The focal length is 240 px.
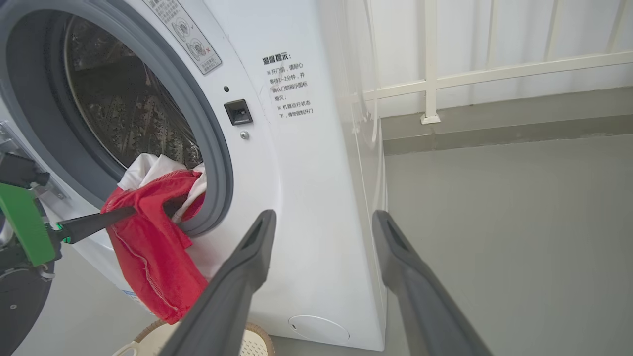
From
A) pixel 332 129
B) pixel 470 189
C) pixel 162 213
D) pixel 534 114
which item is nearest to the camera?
pixel 332 129

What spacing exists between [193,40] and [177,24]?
0.016m

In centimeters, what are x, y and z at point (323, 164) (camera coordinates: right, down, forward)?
(0.7, -1.1, 20.1)

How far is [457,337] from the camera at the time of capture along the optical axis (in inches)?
2.09

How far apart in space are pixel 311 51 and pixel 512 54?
916 millimetres

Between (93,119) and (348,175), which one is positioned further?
(93,119)

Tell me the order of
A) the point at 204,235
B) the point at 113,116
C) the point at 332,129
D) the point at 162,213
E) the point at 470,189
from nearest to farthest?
the point at 332,129 → the point at 162,213 → the point at 204,235 → the point at 113,116 → the point at 470,189

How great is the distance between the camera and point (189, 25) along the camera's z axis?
0.181 meters

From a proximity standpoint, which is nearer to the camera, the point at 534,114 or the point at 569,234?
the point at 569,234

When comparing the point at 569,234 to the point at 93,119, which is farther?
the point at 569,234

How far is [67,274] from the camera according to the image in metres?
0.819

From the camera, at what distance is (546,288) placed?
41.7 centimetres

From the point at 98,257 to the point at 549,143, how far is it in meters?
1.229

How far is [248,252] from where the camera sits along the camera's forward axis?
82 millimetres

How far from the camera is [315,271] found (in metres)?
0.292

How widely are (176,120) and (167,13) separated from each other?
0.477 meters

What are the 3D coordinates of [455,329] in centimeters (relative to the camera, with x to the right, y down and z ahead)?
(3.2, 3.5, 5.4)

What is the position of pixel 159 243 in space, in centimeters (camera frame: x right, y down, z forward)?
(-21.3, 9.0, 32.7)

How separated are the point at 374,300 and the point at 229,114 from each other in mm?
270

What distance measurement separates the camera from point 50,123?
1.040ft

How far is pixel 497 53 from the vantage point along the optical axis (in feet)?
2.451

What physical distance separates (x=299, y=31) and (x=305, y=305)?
0.341 metres

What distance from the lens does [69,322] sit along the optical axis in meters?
0.627
